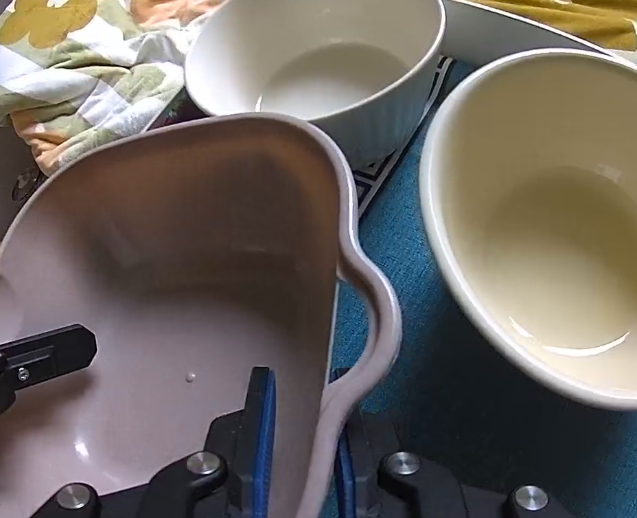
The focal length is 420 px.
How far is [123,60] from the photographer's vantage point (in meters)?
0.619

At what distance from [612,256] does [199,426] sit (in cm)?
17.7

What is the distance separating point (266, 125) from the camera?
13.0 centimetres

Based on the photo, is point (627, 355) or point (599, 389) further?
point (627, 355)

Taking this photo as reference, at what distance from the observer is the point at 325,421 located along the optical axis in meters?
0.088

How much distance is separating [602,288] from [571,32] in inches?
17.03

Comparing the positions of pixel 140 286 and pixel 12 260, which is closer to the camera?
pixel 12 260

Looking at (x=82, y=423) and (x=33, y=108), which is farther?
(x=33, y=108)

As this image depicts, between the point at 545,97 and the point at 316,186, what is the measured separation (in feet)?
0.282

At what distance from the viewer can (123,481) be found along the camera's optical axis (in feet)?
0.478

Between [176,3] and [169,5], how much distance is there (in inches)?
0.60

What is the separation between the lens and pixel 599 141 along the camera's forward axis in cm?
12.4

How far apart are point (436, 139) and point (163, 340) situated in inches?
5.31

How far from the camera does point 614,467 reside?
0.375ft

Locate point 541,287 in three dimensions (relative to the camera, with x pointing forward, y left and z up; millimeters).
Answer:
(145, -85, -10)

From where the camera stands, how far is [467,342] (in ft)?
0.491

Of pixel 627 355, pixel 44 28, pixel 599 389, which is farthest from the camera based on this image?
pixel 44 28

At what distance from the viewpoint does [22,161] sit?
40.19 inches

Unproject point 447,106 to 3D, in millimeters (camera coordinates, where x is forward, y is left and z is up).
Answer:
(120, -40, 47)

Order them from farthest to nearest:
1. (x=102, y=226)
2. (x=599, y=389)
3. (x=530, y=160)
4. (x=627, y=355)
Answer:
1. (x=102, y=226)
2. (x=530, y=160)
3. (x=627, y=355)
4. (x=599, y=389)

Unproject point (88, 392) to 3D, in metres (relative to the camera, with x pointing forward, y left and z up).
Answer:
(0.164, 0.104, -0.060)

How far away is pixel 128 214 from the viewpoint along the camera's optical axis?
0.554 feet

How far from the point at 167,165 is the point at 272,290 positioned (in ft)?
0.208
